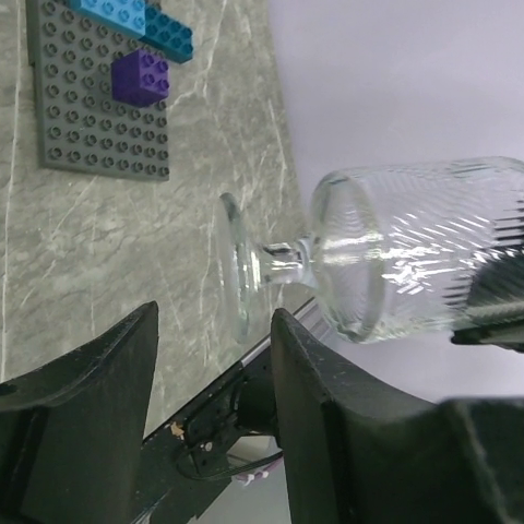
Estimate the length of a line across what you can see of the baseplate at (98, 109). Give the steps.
True size ~ 12.8 cm
Endpoints: (94, 22), (101, 174)
Size in pixels = sqrt((101 - 94)**2 + (174 - 22)**2) = 152 px
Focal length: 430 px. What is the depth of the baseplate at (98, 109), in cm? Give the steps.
Depth = focal length * true size / size in pixels = 430 * 12.8 / 152 = 36.2 cm
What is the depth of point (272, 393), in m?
0.492
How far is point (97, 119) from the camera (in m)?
0.360
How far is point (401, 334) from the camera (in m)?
0.156
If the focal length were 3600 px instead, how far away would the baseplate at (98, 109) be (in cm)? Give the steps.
Depth = focal length * true size / size in pixels = 3600 * 12.8 / 152 = 303.2 cm
